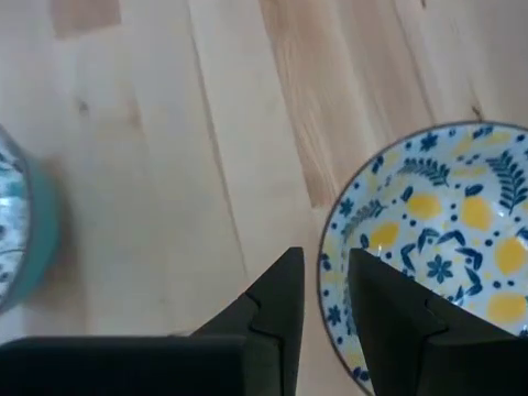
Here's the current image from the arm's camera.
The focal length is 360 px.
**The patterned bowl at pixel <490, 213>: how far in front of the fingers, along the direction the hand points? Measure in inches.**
2.5 in

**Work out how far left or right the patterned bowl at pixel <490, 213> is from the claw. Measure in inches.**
3.4 in to the right

